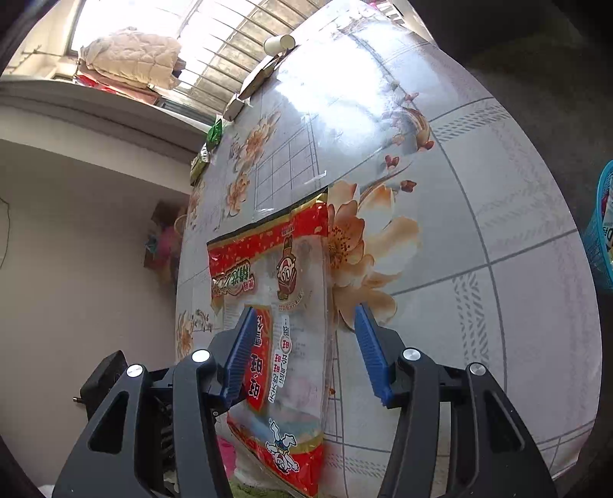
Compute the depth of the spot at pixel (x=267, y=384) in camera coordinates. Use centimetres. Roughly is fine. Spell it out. eighteen centimetres
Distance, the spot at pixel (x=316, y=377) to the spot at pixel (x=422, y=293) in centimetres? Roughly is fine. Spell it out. nine centimetres
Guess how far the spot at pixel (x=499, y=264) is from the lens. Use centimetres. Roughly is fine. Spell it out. eight centimetres
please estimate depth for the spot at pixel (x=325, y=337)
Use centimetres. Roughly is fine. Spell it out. fifteen centimetres
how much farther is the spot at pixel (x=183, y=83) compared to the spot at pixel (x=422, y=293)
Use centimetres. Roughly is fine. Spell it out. one hundred forty-nine centimetres
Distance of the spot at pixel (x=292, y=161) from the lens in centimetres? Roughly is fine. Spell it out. twenty-four centimetres
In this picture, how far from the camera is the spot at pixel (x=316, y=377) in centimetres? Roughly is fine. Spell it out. fifteen centimetres
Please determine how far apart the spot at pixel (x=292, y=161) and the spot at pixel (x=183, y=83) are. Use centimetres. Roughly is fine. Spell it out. two hundred thirty-eight centimetres
